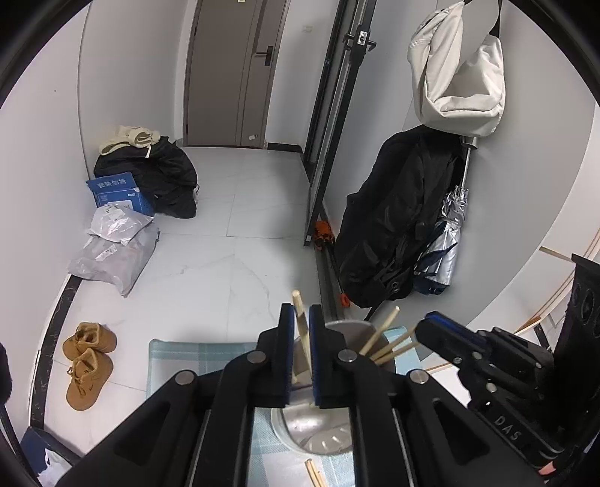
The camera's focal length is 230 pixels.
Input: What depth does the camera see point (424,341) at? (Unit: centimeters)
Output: It's about 13.1 cm away.
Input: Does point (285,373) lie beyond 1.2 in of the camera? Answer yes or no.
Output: Yes
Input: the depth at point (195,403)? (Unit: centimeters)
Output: Estimated at 5.8 cm.
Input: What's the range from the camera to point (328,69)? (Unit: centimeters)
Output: Roughly 142.7 cm.
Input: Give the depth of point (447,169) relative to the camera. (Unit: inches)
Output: 13.6 in.
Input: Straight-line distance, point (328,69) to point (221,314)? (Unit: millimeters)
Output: It's about 1916 mm.
